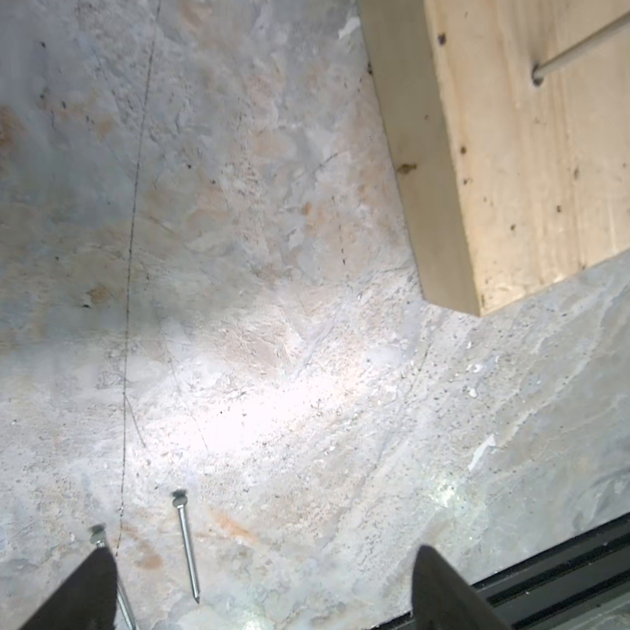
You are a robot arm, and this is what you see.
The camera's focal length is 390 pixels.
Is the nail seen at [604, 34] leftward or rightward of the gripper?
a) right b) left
a
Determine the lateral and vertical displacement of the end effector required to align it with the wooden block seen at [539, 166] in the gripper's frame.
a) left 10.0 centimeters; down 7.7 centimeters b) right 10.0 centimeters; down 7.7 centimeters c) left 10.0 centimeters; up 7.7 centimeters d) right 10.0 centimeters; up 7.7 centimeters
d
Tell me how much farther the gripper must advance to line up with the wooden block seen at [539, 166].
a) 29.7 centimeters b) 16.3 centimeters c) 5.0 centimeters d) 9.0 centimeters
d
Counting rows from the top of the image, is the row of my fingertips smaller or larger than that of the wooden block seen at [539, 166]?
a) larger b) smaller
a
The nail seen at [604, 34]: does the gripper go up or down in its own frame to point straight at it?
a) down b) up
b
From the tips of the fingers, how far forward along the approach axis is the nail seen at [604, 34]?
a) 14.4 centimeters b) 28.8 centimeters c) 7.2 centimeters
c
